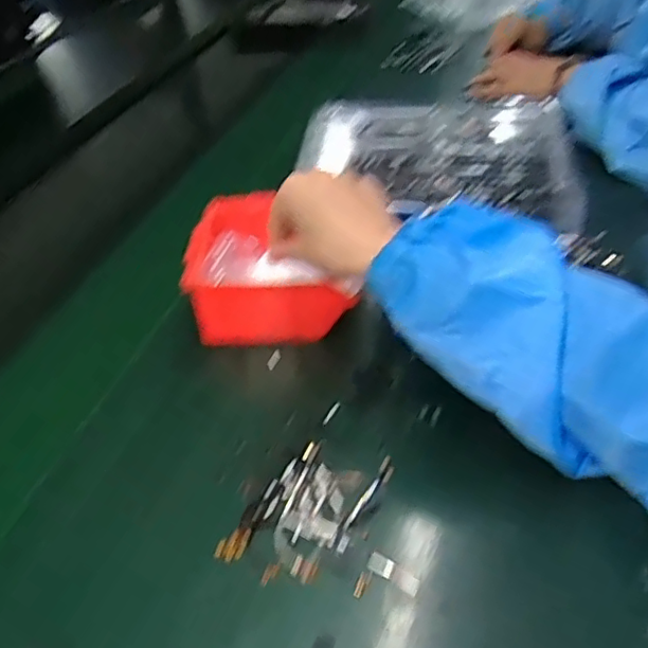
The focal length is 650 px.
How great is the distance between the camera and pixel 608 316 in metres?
0.368

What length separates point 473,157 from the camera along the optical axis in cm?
63.4

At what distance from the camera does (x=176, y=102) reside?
166.6cm

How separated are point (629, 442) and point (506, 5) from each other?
3.055 feet

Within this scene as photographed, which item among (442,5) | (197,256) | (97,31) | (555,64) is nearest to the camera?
(197,256)

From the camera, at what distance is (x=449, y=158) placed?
0.640 metres

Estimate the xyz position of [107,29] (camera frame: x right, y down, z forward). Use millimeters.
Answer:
(-498, -678, 1484)

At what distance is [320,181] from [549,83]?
0.510m

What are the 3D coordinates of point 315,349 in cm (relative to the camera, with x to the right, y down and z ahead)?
(-0.7, 2.0, 51.0)

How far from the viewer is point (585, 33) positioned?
898 millimetres

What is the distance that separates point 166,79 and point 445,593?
1541 millimetres

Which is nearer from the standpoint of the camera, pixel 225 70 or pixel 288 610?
pixel 288 610

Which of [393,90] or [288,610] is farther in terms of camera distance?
[393,90]

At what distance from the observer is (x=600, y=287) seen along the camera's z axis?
0.376 meters

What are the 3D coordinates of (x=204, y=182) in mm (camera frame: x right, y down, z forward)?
(-216, -257, 1172)

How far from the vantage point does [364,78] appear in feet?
3.106

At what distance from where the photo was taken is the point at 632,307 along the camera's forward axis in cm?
36.8

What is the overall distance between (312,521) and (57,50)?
1.460 meters

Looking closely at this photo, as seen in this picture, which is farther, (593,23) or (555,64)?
(593,23)

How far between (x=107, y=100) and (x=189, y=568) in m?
1.481

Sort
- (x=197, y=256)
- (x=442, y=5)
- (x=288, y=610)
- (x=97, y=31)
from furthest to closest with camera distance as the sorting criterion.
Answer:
(x=97, y=31), (x=442, y=5), (x=197, y=256), (x=288, y=610)

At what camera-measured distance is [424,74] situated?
913 millimetres

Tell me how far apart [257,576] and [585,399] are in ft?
0.696
